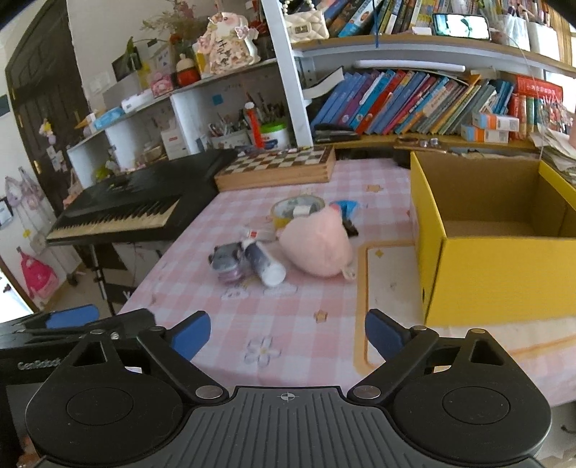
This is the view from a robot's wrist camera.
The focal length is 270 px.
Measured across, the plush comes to 8.3cm.
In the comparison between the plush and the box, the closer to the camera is the box.
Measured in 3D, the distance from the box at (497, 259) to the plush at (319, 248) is 19.6cm.
